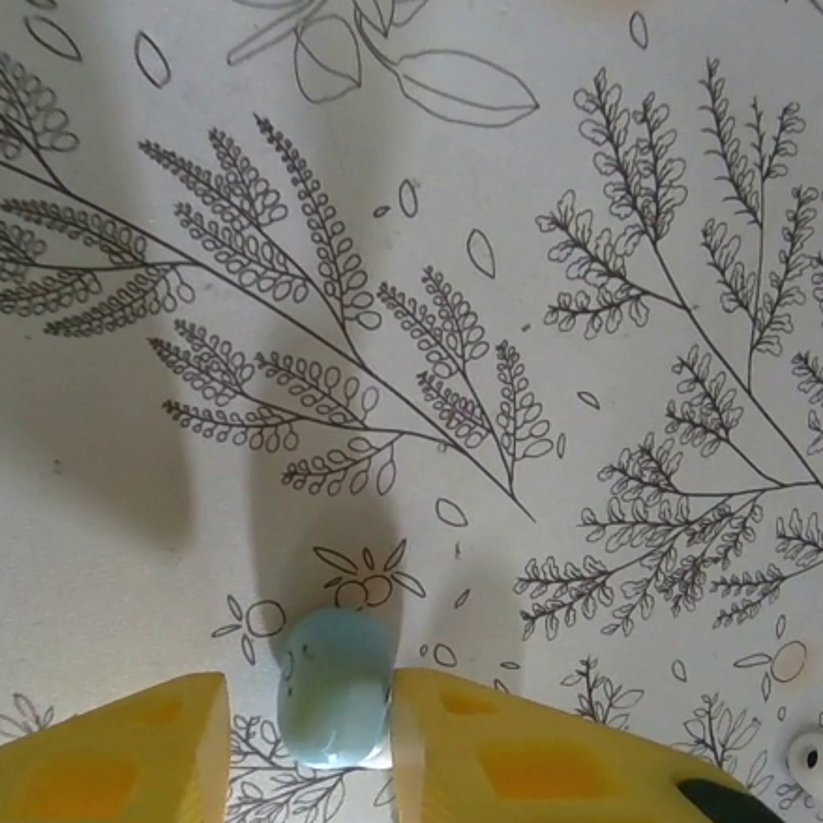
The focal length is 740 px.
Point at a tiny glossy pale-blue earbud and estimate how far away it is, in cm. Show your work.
Position in the image: (338, 662)
Edges: (331, 768), (340, 609)
Span in the image = √((340 - 331)² + (768 - 609)²) = 159 px
Physical span ≈ 2.0 cm
Depth = focal length × physical span / span in the image = 740 × 2.0 / 159 = 9.3 cm
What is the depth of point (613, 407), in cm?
11.2
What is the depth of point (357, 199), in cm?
9.1
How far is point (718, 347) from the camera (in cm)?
11.6
